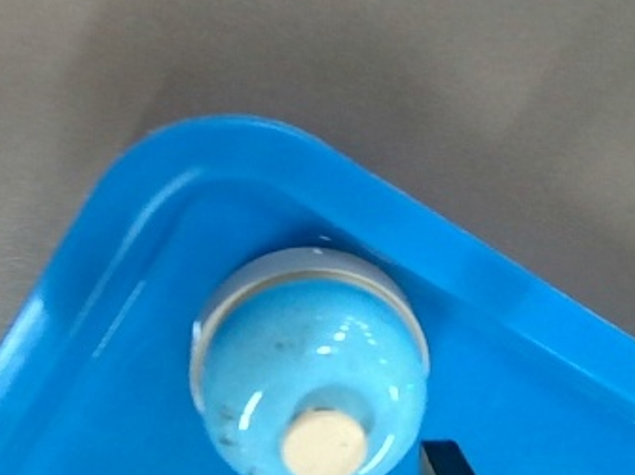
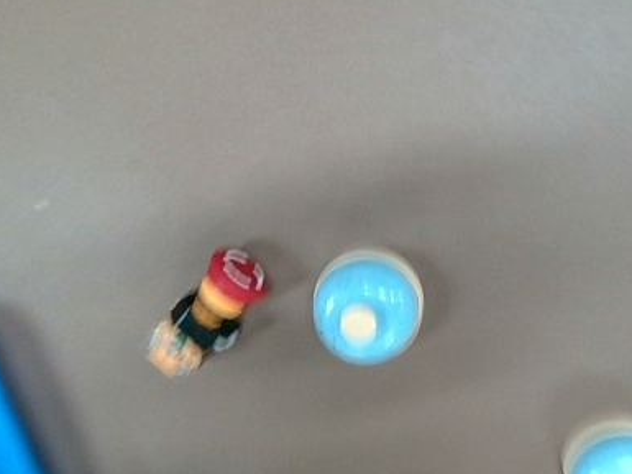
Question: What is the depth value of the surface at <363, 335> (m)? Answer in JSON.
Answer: {"value_m": 0.343}

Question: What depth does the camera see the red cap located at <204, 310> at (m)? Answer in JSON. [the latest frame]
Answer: {"value_m": 0.375}

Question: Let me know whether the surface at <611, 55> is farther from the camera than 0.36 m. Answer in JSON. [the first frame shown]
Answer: {"value": false}

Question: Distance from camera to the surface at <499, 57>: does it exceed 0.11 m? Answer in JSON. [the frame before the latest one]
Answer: {"value": true}

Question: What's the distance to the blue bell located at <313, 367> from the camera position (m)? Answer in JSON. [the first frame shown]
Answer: {"value_m": 0.173}

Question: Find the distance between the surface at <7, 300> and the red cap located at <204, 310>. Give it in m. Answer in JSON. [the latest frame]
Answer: {"value_m": 0.151}

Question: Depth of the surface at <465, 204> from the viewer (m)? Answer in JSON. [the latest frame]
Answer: {"value_m": 0.354}

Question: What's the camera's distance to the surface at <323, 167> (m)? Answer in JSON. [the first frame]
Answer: {"value_m": 0.160}

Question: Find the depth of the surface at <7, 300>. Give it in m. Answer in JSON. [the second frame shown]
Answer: {"value_m": 0.438}

